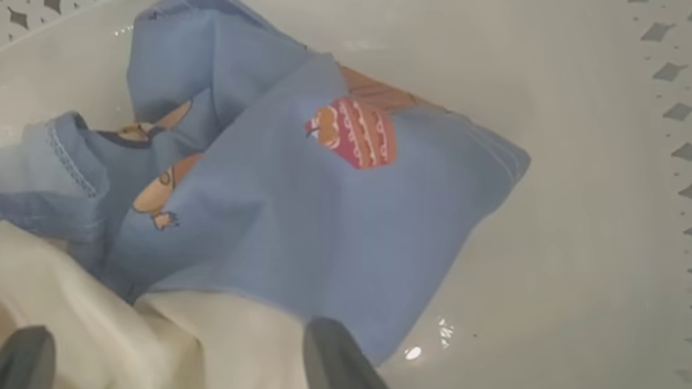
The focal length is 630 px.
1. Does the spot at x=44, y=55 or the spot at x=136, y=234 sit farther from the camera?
The spot at x=44, y=55
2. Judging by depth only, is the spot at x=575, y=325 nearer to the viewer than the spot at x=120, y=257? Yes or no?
No
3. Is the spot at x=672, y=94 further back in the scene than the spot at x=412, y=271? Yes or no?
Yes
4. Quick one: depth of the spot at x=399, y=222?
6.7 in
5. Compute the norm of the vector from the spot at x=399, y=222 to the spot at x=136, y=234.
2.8 in
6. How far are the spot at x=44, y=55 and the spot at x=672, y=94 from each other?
7.8 in
